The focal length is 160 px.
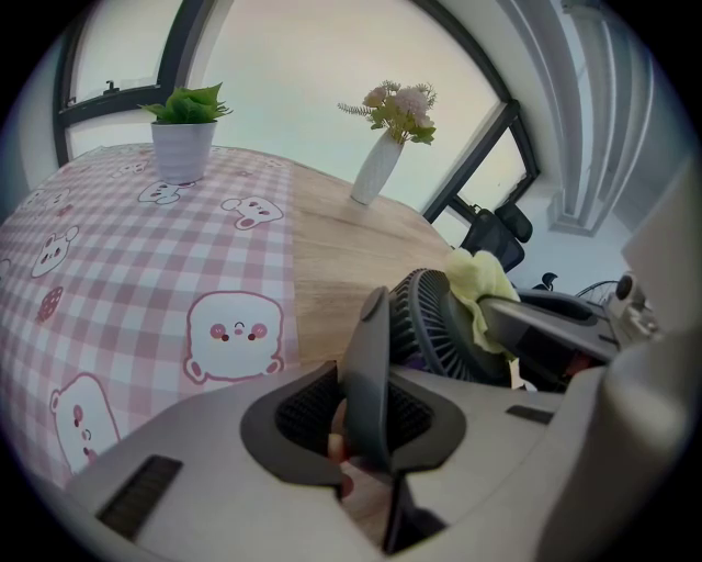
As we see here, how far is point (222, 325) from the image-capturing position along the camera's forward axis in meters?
0.111

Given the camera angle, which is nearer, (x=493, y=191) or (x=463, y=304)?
(x=463, y=304)

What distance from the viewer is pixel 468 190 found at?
3.552 feet

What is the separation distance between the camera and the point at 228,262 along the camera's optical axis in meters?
0.147

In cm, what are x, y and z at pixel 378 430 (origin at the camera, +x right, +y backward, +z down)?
(1.5, -6.8, 7.8)

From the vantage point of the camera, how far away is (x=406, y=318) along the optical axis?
0.365 feet

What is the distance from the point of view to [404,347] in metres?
0.106

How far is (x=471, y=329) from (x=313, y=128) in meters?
0.994

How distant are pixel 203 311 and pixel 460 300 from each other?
0.210m

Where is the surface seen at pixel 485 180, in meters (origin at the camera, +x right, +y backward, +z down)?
(1.133, -1.023, -0.840)

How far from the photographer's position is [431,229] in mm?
621

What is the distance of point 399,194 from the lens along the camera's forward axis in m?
1.059

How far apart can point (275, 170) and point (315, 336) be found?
1.331 ft

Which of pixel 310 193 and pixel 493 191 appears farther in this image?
pixel 493 191

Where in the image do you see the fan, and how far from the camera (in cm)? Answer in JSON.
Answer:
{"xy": [439, 329], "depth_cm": 11.1}

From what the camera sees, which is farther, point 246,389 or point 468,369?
point 468,369

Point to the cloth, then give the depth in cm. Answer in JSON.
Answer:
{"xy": [484, 291], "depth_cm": 10.3}

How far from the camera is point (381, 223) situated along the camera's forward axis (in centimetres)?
39.2

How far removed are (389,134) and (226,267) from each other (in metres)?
0.424
